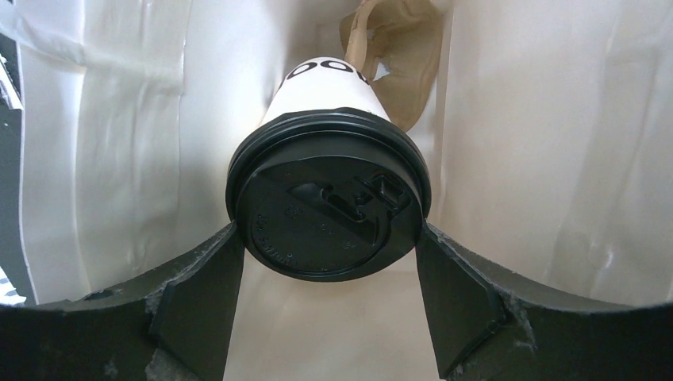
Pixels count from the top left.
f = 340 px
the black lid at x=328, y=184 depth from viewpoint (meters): 0.13
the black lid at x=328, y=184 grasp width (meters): 0.08
